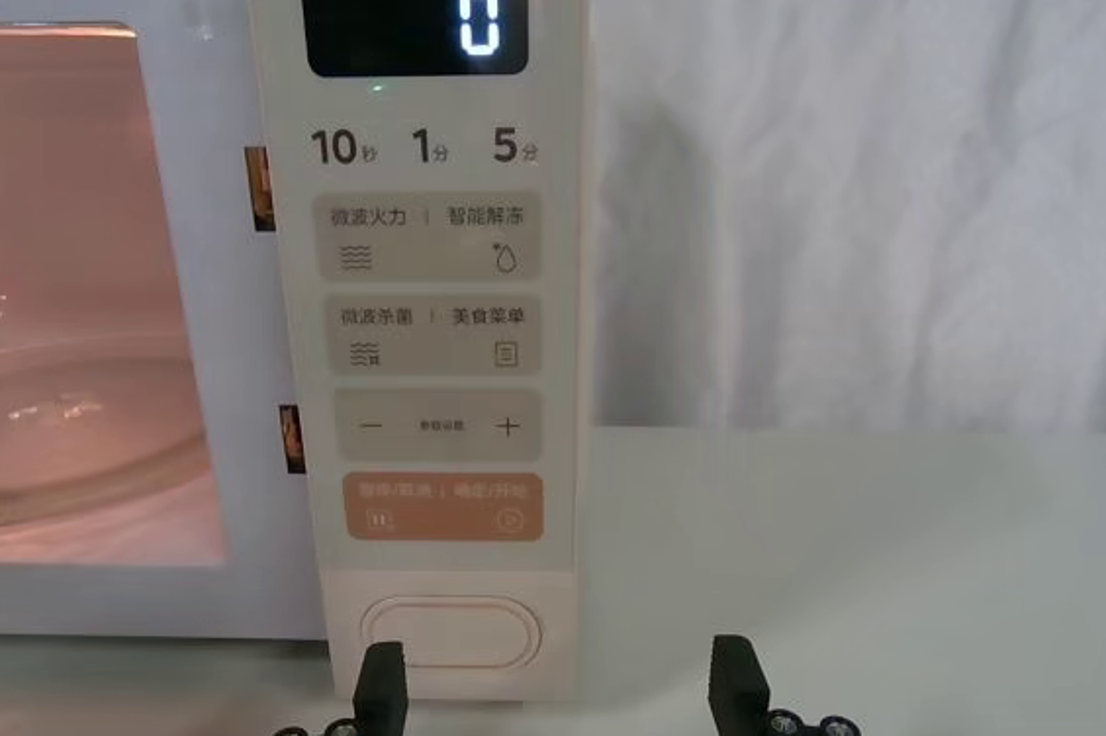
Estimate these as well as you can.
how long the button at (447, 631) is? Report lengths in m. Return JSON.
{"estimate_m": 0.057}
Camera-to-button at (447, 631) range? Report lengths in m. Return JSON.
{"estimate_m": 0.246}
Where along the depth axis is the display, counting from the camera? Report lengths in m. Return JSON.
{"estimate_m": 0.179}
